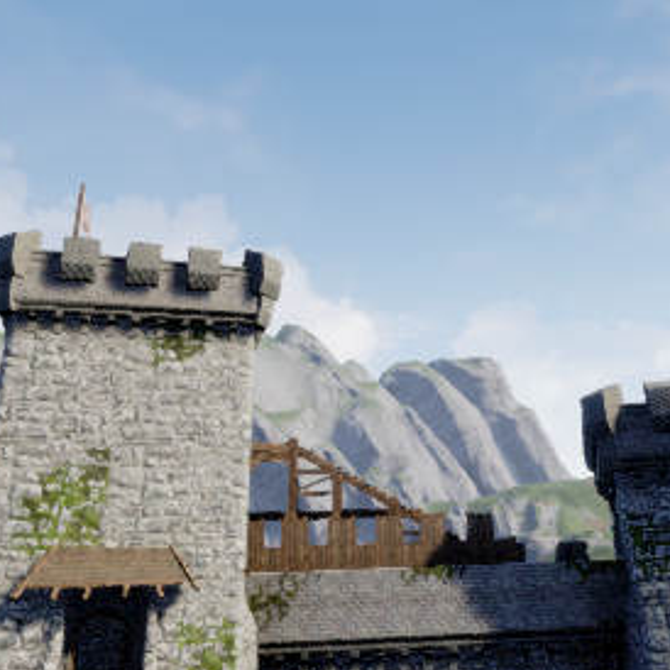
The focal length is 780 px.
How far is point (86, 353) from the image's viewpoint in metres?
33.3

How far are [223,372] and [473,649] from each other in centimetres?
1532

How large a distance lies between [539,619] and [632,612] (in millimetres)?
3747

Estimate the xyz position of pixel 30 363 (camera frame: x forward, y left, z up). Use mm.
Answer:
(32656, 11957, -876)

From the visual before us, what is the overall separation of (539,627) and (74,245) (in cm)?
2480

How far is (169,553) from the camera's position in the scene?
1247 inches

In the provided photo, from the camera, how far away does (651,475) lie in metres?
32.8

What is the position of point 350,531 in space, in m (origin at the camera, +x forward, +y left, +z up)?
(35.40, -0.85, -8.28)

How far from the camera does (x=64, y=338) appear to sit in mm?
33224

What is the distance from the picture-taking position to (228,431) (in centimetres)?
3363

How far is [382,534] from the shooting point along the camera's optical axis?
35.3 m

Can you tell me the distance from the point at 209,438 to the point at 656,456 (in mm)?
18514

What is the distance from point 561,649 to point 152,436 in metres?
18.8

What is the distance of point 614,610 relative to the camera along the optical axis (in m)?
33.4

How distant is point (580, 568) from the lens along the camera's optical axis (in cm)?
3395

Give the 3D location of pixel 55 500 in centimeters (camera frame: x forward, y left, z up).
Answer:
(3145, 1035, -593)

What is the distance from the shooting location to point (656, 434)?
1288 inches

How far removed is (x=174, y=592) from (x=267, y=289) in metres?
12.5
